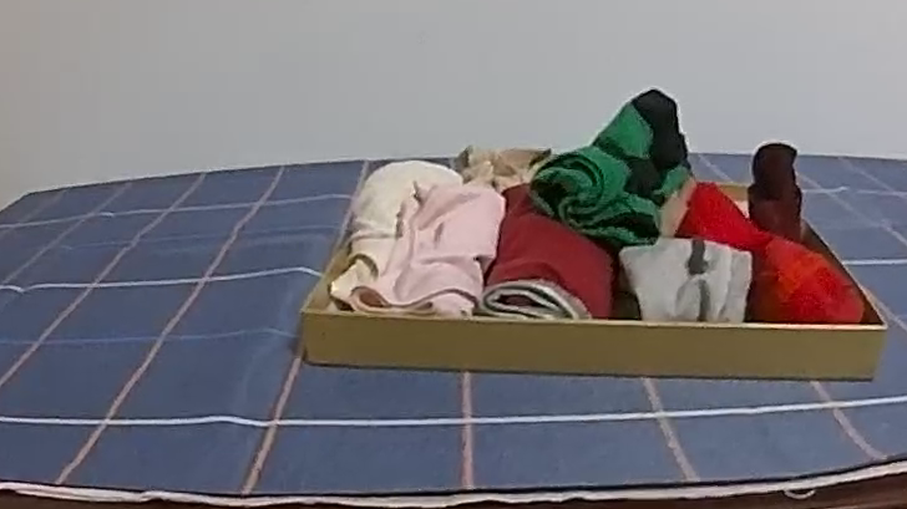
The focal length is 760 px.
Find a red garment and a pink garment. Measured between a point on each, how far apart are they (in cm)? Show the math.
Red garment: pixel (532, 247), depth ≈ 41.5 cm
Pink garment: pixel (442, 247), depth ≈ 43.7 cm
Offset in the image plane ≈ 4.8 cm
Depth offset = 43.7 − 41.5 = 2.2 cm
Distance = √(offset in the image plane² + depth offset²) = √(4.8² + 2.2²) = 5.3 cm
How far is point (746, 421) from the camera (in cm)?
32.5
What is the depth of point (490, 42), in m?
0.760
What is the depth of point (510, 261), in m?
0.413
